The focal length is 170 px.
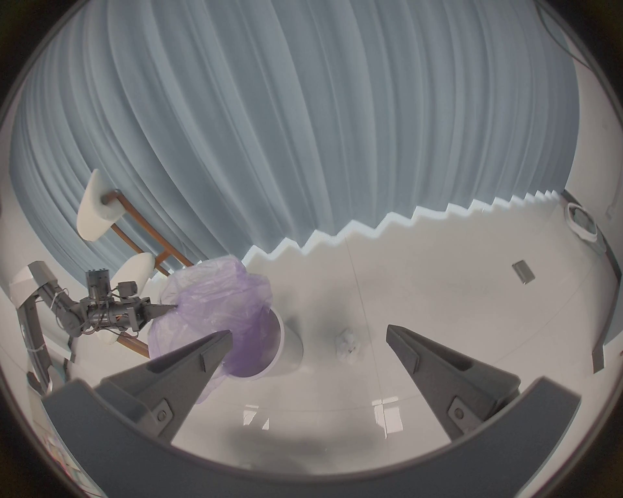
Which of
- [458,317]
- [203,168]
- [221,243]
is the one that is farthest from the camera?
[221,243]

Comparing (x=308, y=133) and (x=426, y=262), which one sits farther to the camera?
(x=426, y=262)

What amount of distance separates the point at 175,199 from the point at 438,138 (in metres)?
1.222

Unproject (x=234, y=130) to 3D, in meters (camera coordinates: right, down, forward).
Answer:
(-0.299, -0.470, 0.538)

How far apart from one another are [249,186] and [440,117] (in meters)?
0.862

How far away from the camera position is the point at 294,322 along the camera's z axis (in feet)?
2.110

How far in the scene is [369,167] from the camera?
0.601 meters

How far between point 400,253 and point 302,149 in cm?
60.9

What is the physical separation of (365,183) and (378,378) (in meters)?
0.737

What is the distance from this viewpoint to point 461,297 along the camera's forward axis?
0.499 m

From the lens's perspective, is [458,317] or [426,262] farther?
[426,262]

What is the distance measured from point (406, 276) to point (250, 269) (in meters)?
0.788

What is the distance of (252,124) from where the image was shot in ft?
1.497

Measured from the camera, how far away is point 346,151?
0.624 metres

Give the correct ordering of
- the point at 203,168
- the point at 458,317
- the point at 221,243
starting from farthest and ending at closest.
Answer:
the point at 221,243 > the point at 203,168 > the point at 458,317

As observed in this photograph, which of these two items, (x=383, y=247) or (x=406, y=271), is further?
(x=383, y=247)

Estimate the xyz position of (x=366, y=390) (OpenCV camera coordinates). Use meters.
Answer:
(0.178, 0.443, 0.417)

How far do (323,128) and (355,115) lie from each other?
128 mm

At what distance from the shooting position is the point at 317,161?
57.7cm

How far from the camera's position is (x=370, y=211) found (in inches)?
29.81

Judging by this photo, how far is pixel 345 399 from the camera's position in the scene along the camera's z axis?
41.4cm

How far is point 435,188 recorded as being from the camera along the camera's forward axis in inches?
27.20

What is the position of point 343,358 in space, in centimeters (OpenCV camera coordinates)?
(10.7, 34.9, 48.0)
